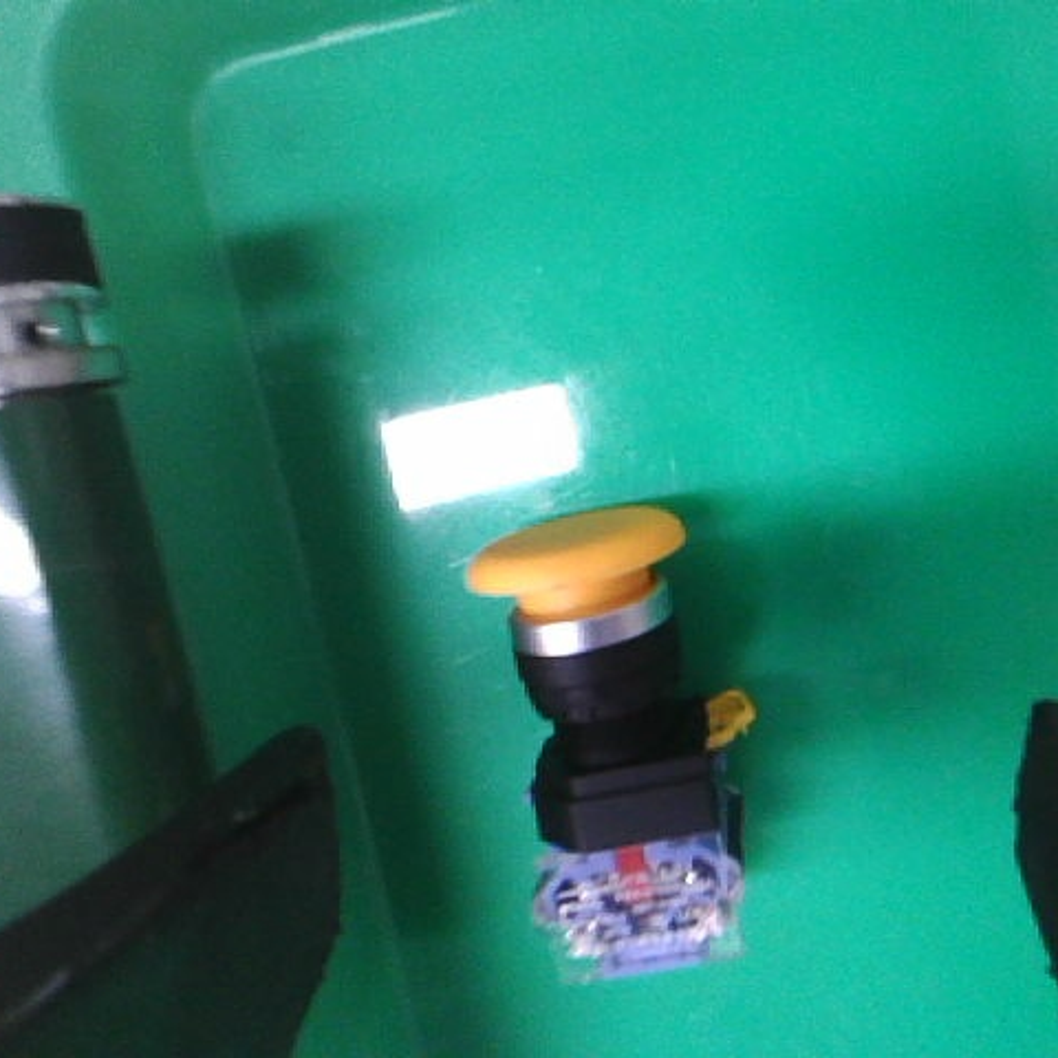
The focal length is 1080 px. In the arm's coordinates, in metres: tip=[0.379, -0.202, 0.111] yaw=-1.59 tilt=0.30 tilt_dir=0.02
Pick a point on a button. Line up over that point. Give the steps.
Button: pixel (605, 706)
Spot straight below the gripper: (696, 639)
Offset right in the picture ≈ -0.016 m
Offset up in the picture ≈ -0.005 m
Picture right, in the arm's axes = (cos(yaw), sin(yaw)) = (cos(-1.59), sin(-1.59)) = (-0.019, -1.000)
Picture up, in the arm's axes = (-sin(yaw), cos(yaw)) = (1.000, -0.019)
Move = offset right × picture right + offset up × picture up = -0.016 × (-0.019, -1.000) + (-0.005) × (1.000, -0.019) = (-0.005, 0.016) m
New position = tip + move = (0.379, -0.202) + (-0.005, 0.016) = (0.374, -0.186) m
Distance to move = √((-0.005)² + 0.016²) = 0.017 m
Lined up already (within 0.02 m)? 0.017 < 0.02, so yes
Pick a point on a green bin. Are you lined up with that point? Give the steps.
Green bin: pixel (895, 331)
Spot straight below the gripper: (696, 639)
Offset right in the picture ≈ 0.039 m
Offset up in the picture ≈ 0.058 m
Picture right, in the arm's axes = (cos(yaw), sin(yaw)) = (cos(-1.59), sin(-1.59)) = (-0.019, -1.000)
Picture up, in the arm's axes = (-sin(yaw), cos(yaw)) = (1.000, -0.019)
Move = offset right × picture right + offset up × picture up = 0.039 × (-0.019, -1.000) + 0.058 × (1.000, -0.019) = (0.057, -0.040) m
New position = tip + move = (0.379, -0.202) + (0.057, -0.040) = (0.436, -0.242) m
Distance to move = √(0.057² + (-0.040)²) = 0.070 m
Lined up (within 0.02 m)? 0.070 ≥ 0.02, so no
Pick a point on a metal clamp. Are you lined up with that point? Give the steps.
Metal clamp: pixel (49, 349)
Spot straight below the gripper: (696, 639)
Offset right in the picture ≈ -0.085 m
Offset up in the picture ≈ 0.053 m
Picture right, in the arm's axes = (cos(yaw), sin(yaw)) = (cos(-1.59), sin(-1.59)) = (-0.019, -1.000)
Picture up, in the arm's axes = (-sin(yaw), cos(yaw)) = (1.000, -0.019)
Move = offset right × picture right + offset up × picture up = -0.085 × (-0.019, -1.000) + 0.053 × (1.000, -0.019) = (0.055, 0.084) m
New position = tip + move = (0.379, -0.202) + (0.055, 0.084) = (0.434, -0.118) m
Distance to move = √(0.055² + 0.084²) = 0.100 m
Lined up (within 0.02 m)? 0.100 ≥ 0.02, so no
